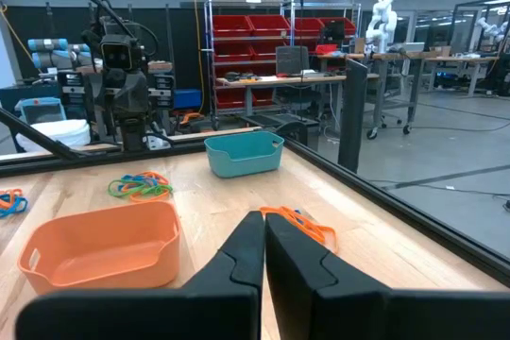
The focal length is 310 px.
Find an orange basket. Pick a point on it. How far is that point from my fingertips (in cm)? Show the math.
Where the fingertips would meet: pixel (265, 224), depth ≈ 10.9 cm
Orange basket: pixel (102, 247), depth ≈ 38.1 cm
Ahead = object depth - fingertip depth = 38.1 - 10.9 = 27.2 cm
Right of the fingertips ≈ -17.6 cm
Down from the fingertips ≈ 7.6 cm
Distance = √(ahead² + right² + down²) = √(27.2² + (-17.6)² + 7.6²) = 33.3 cm
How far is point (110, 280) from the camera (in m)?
0.30
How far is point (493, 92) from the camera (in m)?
5.00
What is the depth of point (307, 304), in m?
0.06
